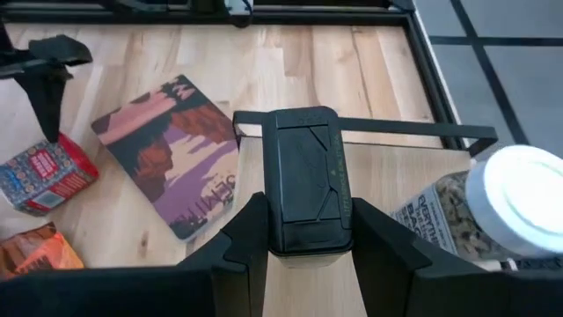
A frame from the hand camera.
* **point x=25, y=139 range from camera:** 389 millimetres
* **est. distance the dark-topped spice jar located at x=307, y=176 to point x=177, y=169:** 307 millimetres
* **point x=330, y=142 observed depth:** 109 millimetres
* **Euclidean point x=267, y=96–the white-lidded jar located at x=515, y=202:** 370 millimetres
